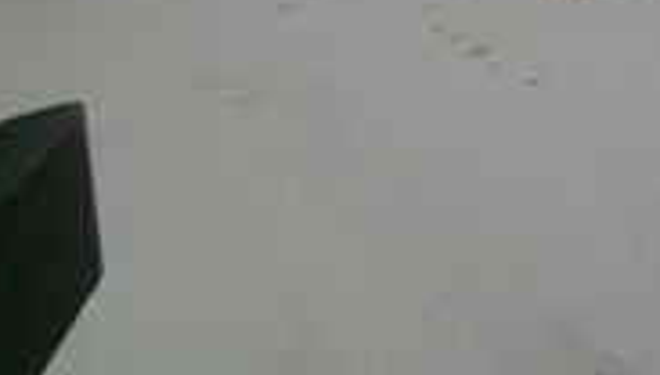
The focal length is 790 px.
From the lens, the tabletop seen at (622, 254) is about 16 centimetres away.
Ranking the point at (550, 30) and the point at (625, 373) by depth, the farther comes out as the point at (550, 30).
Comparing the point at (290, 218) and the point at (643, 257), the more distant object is the point at (290, 218).
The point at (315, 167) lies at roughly 20 centimetres from the camera.
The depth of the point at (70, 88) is 26 centimetres.
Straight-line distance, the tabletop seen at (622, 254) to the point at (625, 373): 3 centimetres.
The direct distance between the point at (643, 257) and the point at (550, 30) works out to 9 centimetres.
